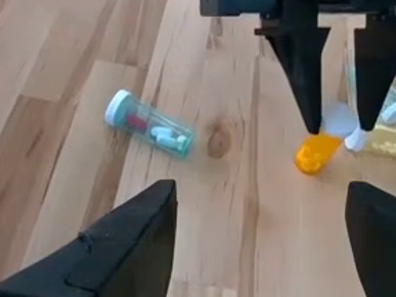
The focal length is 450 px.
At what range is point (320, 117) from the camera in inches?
10.90

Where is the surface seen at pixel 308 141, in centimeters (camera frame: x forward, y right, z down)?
(32.0, 8.0, -0.5)

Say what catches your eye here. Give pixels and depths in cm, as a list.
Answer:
- teal bottle [152,125]: 33.6 cm

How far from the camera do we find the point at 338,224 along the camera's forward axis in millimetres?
320

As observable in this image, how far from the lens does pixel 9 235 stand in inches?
11.14

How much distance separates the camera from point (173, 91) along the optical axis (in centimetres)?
36.1

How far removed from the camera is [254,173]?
0.332 m

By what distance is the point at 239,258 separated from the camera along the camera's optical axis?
0.970ft

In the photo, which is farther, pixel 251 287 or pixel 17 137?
pixel 17 137

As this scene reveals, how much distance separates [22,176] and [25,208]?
2.3 centimetres

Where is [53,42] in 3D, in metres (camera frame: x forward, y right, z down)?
(0.370, -0.118, -0.087)

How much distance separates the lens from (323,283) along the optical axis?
29.4 cm

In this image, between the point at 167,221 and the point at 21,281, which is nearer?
the point at 21,281

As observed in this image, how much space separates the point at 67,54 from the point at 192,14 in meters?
0.121

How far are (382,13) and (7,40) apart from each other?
0.284m

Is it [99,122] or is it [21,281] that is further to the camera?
[99,122]

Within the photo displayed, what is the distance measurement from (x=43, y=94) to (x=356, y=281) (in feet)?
0.857

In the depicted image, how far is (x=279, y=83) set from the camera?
0.384 meters
